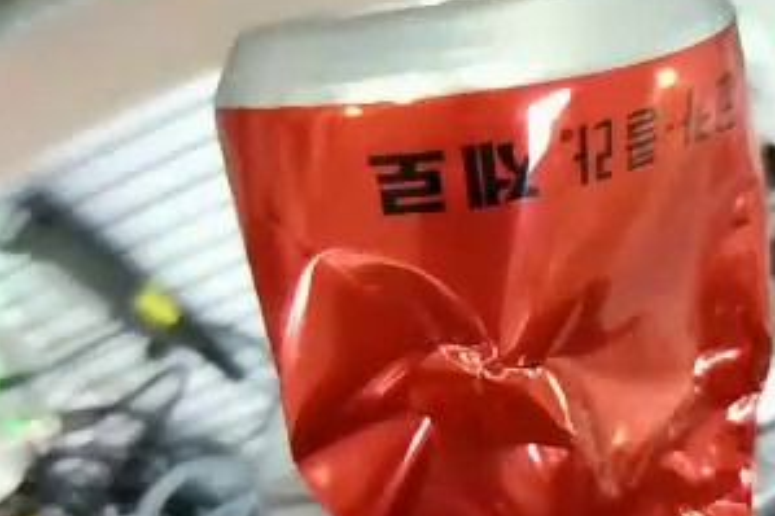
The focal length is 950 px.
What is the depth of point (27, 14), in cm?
36.9
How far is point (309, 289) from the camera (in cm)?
9.0
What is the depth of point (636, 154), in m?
0.087
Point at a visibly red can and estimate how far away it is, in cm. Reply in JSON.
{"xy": [496, 180], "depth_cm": 8.4}
